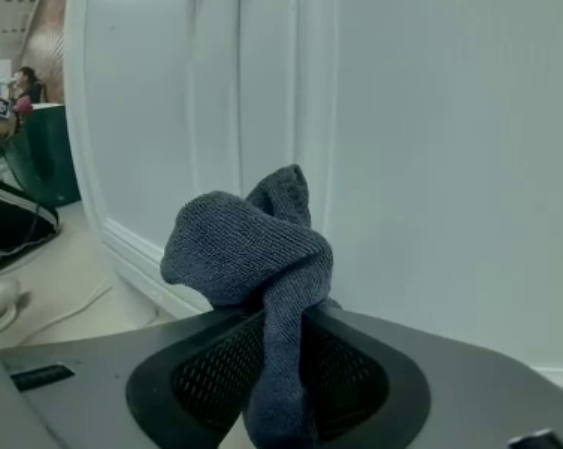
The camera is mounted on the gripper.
(1) What's the z-distance of point (x=277, y=339) from the camera? Give it in mm. Roughly is fine. Use a full sentence.
Solution: The distance from the camera to point (x=277, y=339) is 98 millimetres.
(2) What's the camera's distance to point (x=227, y=321)? Give it in mm. Roughly is fine. Use a full sentence.
Solution: Looking through the camera, point (x=227, y=321) is about 88 millimetres away.
(3) Can you tell how much farther the camera is from point (x=132, y=18) than from point (x=284, y=97)? Give it in mm. Roughly is fine. Use a full sentence.
Solution: Point (x=132, y=18) is more remote from the camera than point (x=284, y=97) by 26 millimetres.
(4) Report the depth value at point (x=88, y=196). Give it in mm. Roughly is fine. Use a full sentence.
Solution: By my estimate, point (x=88, y=196) is 264 millimetres from the camera.
